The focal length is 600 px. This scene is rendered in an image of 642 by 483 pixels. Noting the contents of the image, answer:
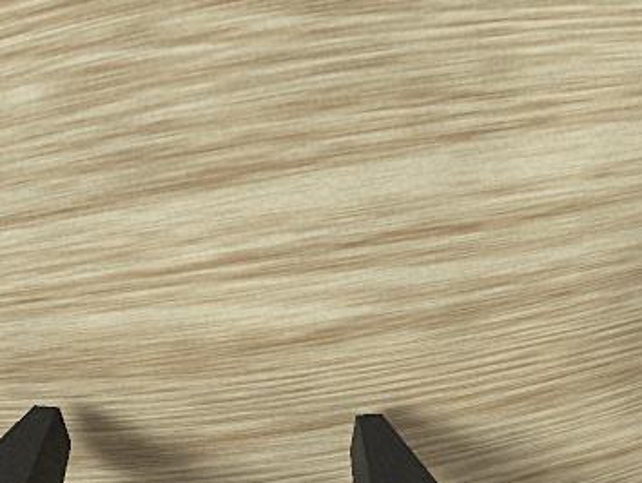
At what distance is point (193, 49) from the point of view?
74 millimetres

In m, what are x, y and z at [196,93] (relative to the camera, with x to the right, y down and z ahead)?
(-0.016, -0.020, 0.077)

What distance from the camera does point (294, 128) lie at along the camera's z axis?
81mm

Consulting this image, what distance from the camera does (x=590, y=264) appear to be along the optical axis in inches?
3.86

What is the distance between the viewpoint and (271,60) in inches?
2.99

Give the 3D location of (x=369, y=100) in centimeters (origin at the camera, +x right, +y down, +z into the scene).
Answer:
(0.7, -1.9, 8.0)

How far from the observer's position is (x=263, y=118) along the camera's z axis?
0.262 ft

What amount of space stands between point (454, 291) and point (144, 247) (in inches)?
1.98

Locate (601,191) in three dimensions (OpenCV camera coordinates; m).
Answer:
(0.046, -0.008, 0.091)

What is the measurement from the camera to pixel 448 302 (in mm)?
99

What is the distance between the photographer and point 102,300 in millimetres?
93

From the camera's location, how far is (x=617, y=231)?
3.74 inches

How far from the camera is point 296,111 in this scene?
8.0cm
